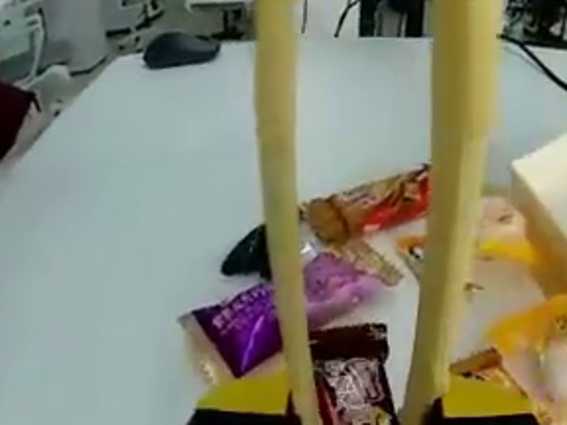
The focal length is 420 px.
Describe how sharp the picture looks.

Somewhat soft and blurry.

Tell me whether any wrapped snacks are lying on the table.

Yes, there are several.

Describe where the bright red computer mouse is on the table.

The computer mouse is black, not red, and it sits near the far left edge of the table.

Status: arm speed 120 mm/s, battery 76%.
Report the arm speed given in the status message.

120 mm/s

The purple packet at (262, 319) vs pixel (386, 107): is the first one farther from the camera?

No

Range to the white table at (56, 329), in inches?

I'd say 6.4 inches.

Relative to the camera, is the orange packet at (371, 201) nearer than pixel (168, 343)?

No

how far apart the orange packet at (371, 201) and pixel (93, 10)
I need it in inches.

Roughly 140.6 inches.

